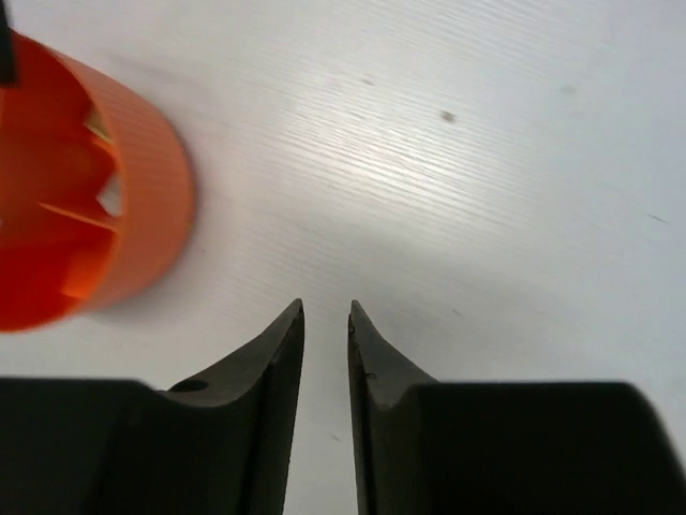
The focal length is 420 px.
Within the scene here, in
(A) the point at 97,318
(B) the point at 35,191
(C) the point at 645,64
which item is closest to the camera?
(B) the point at 35,191

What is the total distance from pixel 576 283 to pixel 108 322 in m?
0.33

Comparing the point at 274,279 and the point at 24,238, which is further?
the point at 274,279

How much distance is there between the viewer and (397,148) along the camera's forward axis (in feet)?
0.88

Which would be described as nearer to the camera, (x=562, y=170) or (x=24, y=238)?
(x=24, y=238)

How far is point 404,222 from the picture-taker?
274 millimetres

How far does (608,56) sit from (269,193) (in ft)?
0.73

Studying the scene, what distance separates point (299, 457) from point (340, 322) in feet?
0.35

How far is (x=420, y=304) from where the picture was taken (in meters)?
0.28

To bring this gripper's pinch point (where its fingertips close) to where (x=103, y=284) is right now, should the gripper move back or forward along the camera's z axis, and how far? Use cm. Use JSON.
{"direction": "forward", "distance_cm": 5.3}

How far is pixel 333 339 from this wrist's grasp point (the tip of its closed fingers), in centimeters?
14.5

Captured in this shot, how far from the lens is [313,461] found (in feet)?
1.00

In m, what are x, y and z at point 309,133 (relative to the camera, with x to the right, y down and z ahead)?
(-0.022, -0.085, 0.273)

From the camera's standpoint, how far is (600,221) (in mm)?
260

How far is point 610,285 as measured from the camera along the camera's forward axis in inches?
10.40

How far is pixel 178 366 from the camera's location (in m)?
0.31

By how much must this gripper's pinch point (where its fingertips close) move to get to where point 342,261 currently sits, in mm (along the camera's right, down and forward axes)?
(6, -18, 133)

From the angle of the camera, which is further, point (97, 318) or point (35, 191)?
point (97, 318)

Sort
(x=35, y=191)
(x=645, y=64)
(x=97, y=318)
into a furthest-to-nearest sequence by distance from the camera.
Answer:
(x=97, y=318)
(x=645, y=64)
(x=35, y=191)

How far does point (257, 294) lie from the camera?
29.2 centimetres

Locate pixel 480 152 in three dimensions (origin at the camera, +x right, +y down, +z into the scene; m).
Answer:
(0.086, -0.070, 0.263)

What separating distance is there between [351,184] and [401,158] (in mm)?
36

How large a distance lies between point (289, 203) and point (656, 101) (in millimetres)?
231

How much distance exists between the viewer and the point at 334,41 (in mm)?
264

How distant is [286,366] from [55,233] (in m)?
0.17

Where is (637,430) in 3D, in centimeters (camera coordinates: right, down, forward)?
(2.2, 1.3, 3.2)

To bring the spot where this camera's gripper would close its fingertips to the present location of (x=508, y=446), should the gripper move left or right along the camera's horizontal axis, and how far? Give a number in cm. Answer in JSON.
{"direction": "right", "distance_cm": 1.9}
